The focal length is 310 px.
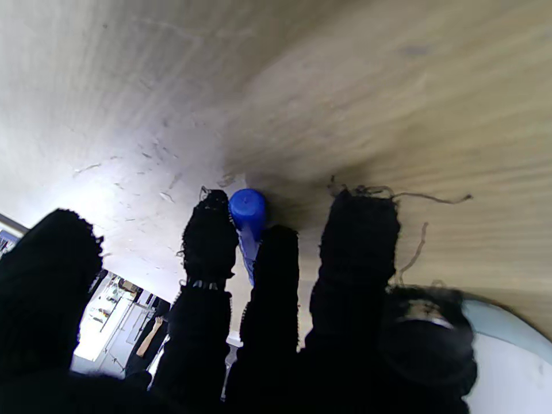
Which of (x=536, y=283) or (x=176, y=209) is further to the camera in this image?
(x=176, y=209)

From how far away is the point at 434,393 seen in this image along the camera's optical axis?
6.1cm

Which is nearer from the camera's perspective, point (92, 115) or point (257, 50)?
point (257, 50)

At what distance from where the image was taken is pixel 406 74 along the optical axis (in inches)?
2.41

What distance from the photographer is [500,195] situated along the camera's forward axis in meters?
0.078

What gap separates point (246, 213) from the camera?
0.366ft

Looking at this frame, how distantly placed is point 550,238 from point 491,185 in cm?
2.5

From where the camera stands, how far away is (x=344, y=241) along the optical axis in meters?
0.080

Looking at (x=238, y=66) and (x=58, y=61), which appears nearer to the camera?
(x=238, y=66)

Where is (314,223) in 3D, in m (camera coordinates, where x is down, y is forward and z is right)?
(0.007, 0.126, 0.015)

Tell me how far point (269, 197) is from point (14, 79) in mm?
116

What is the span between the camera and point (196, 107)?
0.307ft

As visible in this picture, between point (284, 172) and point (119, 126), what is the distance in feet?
0.230

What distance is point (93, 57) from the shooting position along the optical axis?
0.301ft

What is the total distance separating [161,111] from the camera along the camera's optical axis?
0.102m

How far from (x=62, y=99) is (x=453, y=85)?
135 mm

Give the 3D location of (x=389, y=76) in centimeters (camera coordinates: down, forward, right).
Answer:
(-2.5, 6.3, 2.2)

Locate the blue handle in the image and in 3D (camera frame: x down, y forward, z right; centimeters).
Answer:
(248,212), at (0.2, 11.2, -1.0)
